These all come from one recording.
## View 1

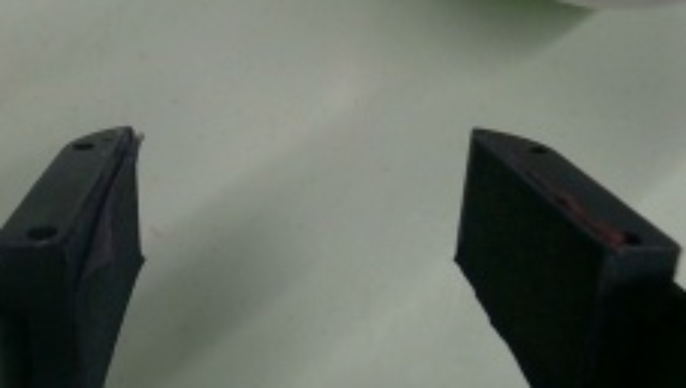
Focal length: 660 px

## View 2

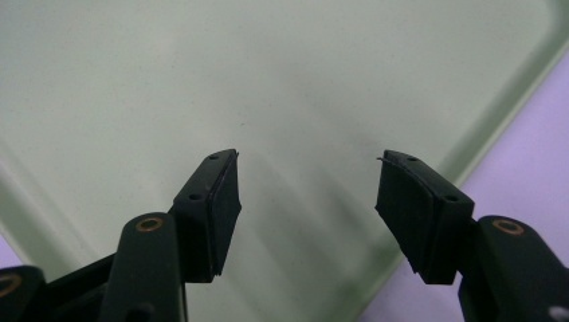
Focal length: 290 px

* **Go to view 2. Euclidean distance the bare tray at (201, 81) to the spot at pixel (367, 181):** 0.092 m
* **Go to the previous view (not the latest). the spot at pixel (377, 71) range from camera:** 0.236 m
